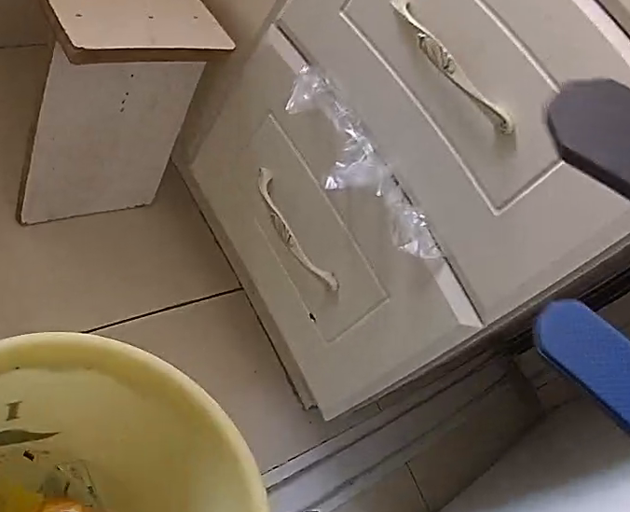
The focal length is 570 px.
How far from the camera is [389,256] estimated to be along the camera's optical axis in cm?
46.8

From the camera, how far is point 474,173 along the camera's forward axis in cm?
40.3

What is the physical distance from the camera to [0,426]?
1.063ft

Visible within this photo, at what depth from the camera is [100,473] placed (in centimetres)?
38.1

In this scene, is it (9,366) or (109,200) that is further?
(109,200)

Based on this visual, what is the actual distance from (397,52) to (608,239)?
0.203 m

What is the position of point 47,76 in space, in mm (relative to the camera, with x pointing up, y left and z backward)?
(173, 228, -464)

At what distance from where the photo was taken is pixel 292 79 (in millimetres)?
510

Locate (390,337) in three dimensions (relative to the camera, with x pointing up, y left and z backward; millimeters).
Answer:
(-67, -65, -484)

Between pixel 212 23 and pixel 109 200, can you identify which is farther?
pixel 109 200

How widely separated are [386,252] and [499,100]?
0.158 meters

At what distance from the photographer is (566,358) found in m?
0.126

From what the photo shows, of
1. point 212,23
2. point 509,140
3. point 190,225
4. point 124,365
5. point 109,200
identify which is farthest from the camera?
point 190,225

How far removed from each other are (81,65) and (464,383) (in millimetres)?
687

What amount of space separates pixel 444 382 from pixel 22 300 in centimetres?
59.1

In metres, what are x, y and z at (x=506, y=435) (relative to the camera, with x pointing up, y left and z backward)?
(-0.267, -0.317, -0.856)

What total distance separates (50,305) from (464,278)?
16.15 inches

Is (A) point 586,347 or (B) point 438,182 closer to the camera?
(A) point 586,347

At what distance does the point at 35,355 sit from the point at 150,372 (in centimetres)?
6.6

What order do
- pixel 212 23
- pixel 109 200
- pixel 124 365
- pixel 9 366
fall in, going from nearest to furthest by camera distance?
1. pixel 9 366
2. pixel 124 365
3. pixel 212 23
4. pixel 109 200

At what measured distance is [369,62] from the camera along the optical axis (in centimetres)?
44.8

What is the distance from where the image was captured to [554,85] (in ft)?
1.136

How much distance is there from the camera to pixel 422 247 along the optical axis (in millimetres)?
437
